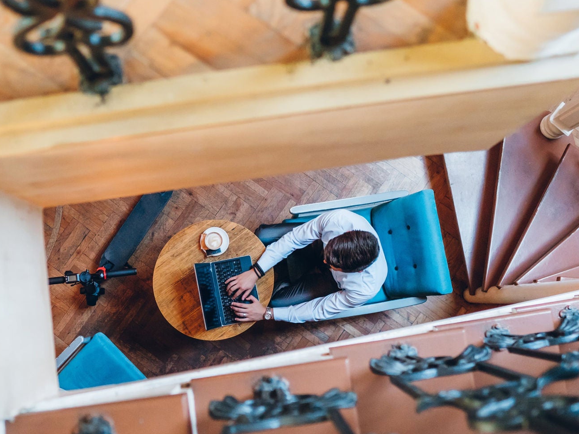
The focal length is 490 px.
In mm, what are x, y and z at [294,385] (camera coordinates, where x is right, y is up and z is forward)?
(9, -484, 1420)

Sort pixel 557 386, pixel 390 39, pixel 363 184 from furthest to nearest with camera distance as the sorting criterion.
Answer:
pixel 363 184 > pixel 557 386 > pixel 390 39

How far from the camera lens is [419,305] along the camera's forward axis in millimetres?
3584

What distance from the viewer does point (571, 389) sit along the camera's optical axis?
1676 millimetres

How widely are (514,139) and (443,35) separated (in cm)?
264

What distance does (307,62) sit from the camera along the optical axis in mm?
1181

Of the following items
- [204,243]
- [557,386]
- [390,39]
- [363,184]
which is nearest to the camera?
[390,39]

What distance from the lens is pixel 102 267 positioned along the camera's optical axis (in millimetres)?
2904

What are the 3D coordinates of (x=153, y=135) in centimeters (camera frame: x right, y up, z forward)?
(-34, 20, 119)

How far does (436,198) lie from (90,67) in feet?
9.76

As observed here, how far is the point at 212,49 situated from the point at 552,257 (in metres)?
3.03

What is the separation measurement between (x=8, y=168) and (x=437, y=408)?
54.5 inches

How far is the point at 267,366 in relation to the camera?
1.74 meters

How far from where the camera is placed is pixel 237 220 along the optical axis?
3.39m

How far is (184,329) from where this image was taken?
9.10ft

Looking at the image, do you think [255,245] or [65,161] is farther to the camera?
[255,245]

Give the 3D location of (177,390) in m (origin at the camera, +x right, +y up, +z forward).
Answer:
(-0.34, -0.52, 1.45)

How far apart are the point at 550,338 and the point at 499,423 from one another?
663 mm

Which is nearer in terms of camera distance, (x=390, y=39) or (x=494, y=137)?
(x=390, y=39)

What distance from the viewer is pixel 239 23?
1219 millimetres

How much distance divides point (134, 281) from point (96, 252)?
0.33 metres

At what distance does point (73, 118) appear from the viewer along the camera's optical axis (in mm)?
1130

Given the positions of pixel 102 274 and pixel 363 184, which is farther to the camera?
pixel 363 184
